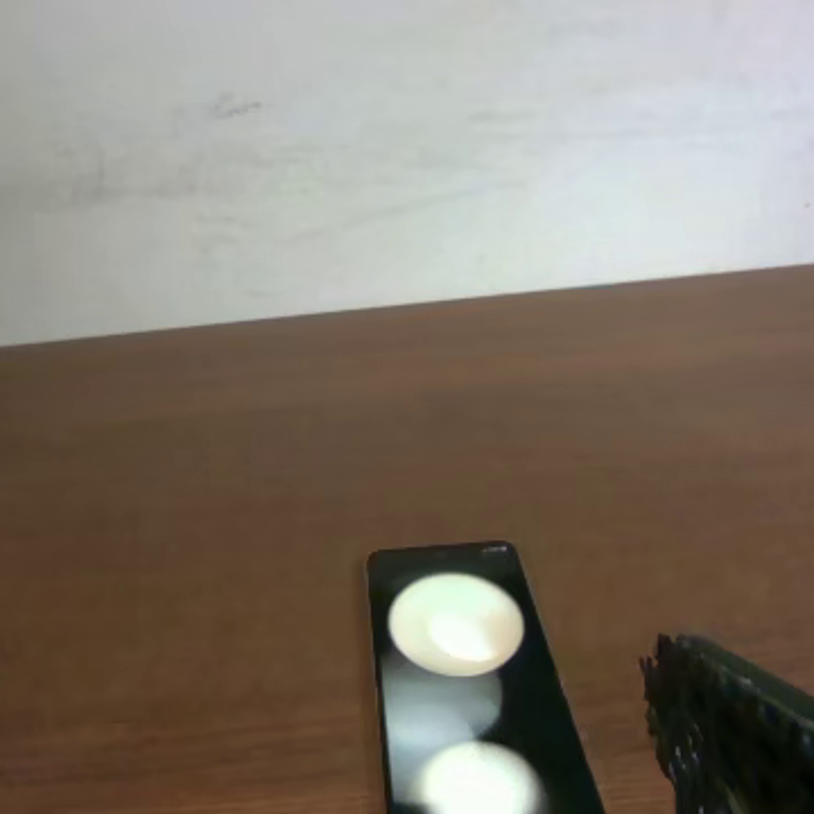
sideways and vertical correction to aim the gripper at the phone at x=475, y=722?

right: 5.7 cm, down: 15.3 cm

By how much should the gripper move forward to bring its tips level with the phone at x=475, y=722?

about 12.3 cm

